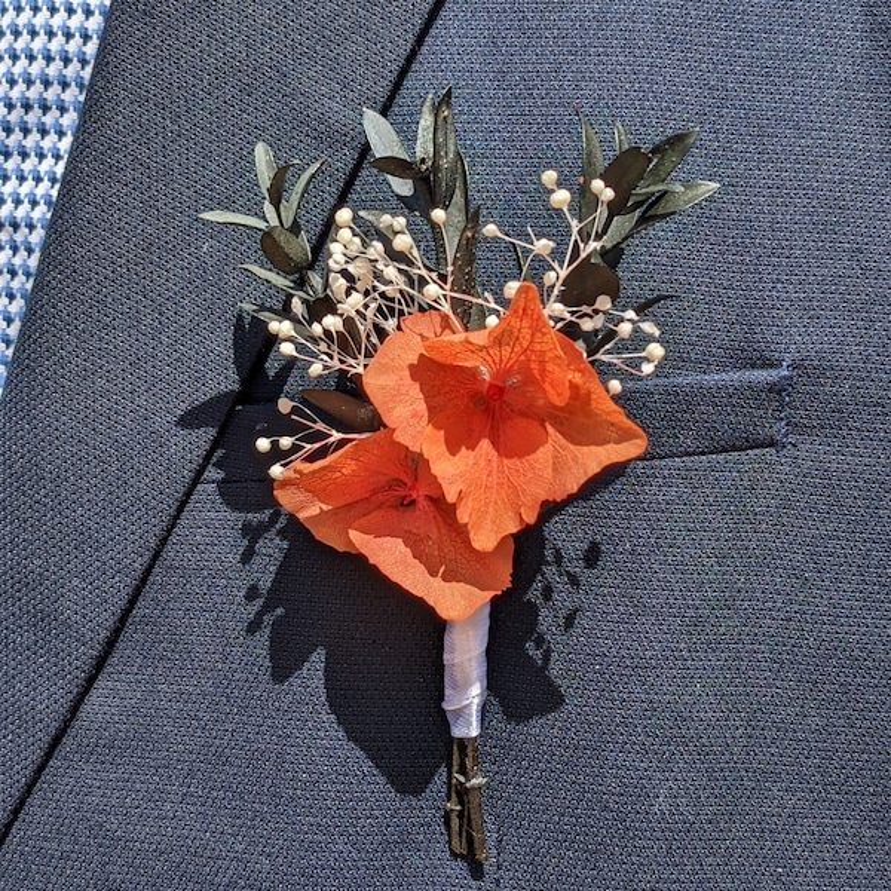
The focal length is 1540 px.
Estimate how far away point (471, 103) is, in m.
0.317
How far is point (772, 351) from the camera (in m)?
0.311
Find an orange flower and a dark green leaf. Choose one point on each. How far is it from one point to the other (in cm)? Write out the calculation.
Orange flower: at (498, 415), depth ≈ 26.4 cm
Dark green leaf: at (588, 175), depth ≈ 28.6 cm
Difference in the image plane ≈ 4.8 cm
Depth difference = 28.6 - 26.4 = 2.2 cm
Total distance = sqrt(difference in the image plane^2 + depth difference^2) = sqrt(4.8^2 + 2.2^2) = 5.3 cm
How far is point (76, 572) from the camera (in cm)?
31.4
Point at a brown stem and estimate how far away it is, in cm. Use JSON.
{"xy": [465, 801], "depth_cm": 30.9}
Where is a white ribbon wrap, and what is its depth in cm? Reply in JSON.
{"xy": [465, 673], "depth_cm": 30.2}
